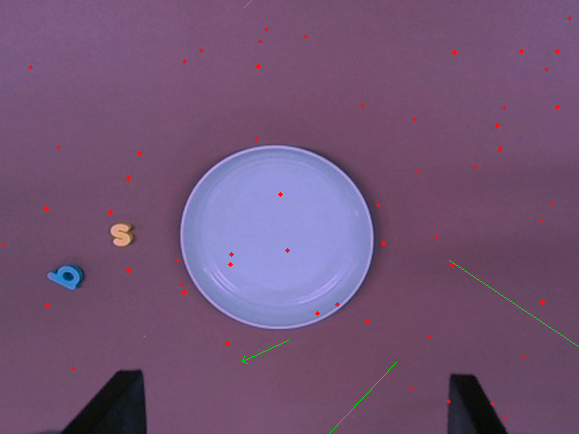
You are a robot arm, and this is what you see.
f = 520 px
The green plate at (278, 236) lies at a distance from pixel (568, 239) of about 31.5 centimetres.
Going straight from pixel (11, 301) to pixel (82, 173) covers 17.2 centimetres.
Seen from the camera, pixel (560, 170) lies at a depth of 52.1 centimetres.
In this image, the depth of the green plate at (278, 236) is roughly 55.9 centimetres.
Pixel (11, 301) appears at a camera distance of 60.5 centimetres.
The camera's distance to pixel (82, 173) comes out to 55.9 centimetres.
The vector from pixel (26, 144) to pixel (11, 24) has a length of 11.8 centimetres.
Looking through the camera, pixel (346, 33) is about 50.0 centimetres away.
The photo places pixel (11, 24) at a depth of 52.3 centimetres.
